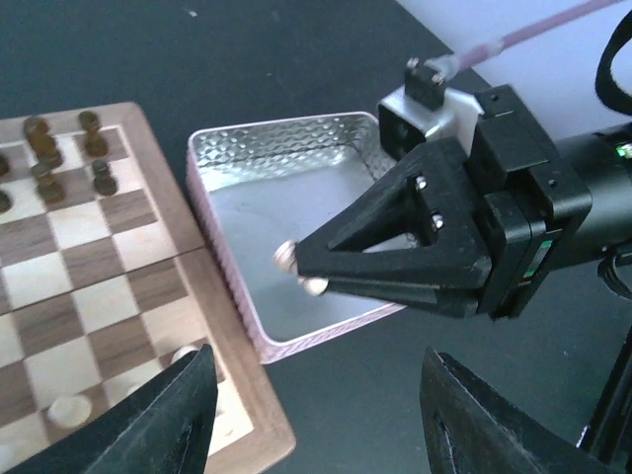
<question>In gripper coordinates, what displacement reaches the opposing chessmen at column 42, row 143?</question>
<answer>17.8 cm left, 2.1 cm up and 17.2 cm forward</answer>
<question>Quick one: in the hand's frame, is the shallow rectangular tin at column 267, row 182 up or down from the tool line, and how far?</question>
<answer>3.0 cm down</answer>
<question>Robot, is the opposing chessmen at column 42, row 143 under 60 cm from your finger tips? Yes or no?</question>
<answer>yes</answer>
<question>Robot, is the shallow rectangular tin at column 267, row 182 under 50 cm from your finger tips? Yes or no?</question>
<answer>yes</answer>
